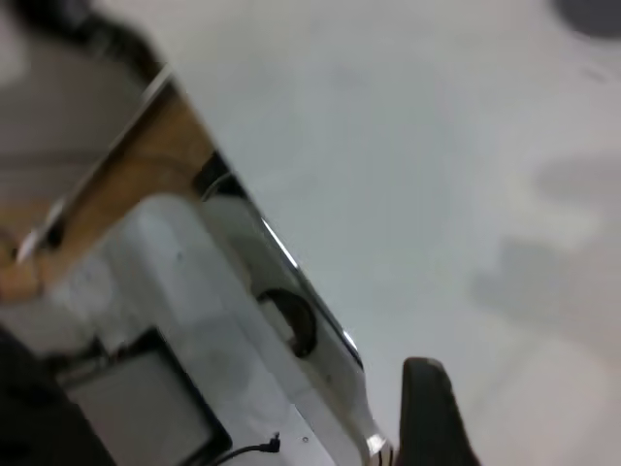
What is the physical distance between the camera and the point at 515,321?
1.299 ft

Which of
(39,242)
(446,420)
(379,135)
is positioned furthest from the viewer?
(39,242)

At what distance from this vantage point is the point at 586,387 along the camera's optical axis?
38.7cm

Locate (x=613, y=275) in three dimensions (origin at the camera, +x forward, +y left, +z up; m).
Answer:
(0.370, -0.192, -0.023)

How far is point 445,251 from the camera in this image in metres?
0.406

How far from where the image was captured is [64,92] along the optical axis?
1062mm

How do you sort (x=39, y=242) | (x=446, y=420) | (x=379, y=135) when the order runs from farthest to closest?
(x=39, y=242), (x=379, y=135), (x=446, y=420)

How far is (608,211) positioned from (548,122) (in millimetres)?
65

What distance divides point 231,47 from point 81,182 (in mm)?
999

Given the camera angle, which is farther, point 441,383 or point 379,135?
point 379,135

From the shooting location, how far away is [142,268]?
799 mm

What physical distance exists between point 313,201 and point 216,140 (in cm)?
9.4

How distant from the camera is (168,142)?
1323 millimetres

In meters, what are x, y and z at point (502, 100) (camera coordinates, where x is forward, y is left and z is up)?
(0.378, -0.125, 0.088)

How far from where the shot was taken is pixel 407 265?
41.6cm

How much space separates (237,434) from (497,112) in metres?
0.548

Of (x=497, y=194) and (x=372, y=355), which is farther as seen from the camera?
(x=372, y=355)

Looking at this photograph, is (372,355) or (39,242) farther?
(39,242)

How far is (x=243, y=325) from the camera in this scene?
2.450ft

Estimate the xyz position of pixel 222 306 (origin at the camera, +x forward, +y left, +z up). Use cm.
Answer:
(75.3, 10.5, -8.7)

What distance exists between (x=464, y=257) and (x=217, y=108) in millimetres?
215

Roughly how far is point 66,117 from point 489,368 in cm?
96.3

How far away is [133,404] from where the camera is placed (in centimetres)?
67.3
